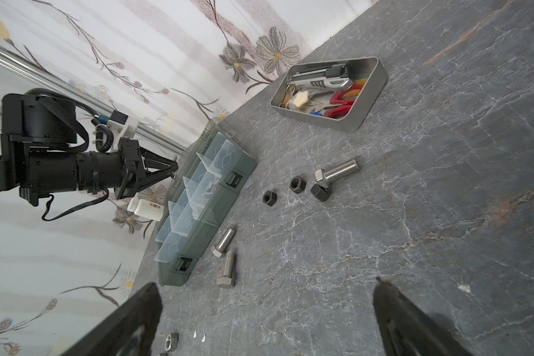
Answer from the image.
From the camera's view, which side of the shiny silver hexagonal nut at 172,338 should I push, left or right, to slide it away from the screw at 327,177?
Right.
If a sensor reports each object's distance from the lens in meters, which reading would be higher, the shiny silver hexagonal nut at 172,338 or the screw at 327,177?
The shiny silver hexagonal nut.
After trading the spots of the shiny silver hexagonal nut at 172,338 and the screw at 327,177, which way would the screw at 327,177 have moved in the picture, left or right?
Left.
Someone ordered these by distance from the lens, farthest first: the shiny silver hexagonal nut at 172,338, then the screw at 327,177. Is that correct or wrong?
Correct.
